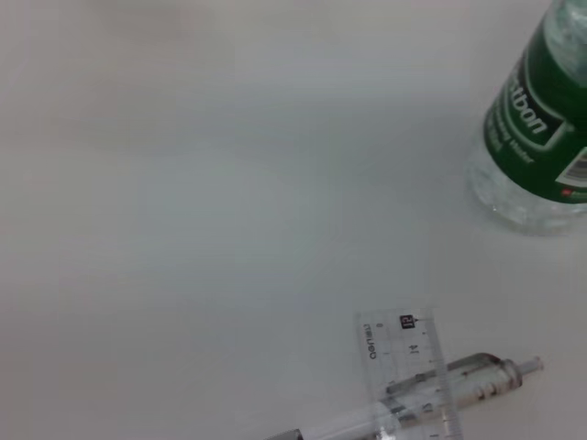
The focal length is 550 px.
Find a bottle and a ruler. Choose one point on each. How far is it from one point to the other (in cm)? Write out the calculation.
Bottle: at (526, 169), depth ~ 21.1 cm
Ruler: at (404, 366), depth ~ 20.3 cm
Gap across the image ~ 8.7 cm
Depth gap = 21.1 - 20.3 = 0.8 cm
Total distance = sqrt(gap across the image**2 + depth gap**2) = sqrt(8.7**2 + 0.8**2) = 8.7 cm
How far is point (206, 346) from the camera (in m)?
0.20
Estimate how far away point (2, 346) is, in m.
0.20
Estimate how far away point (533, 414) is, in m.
0.20
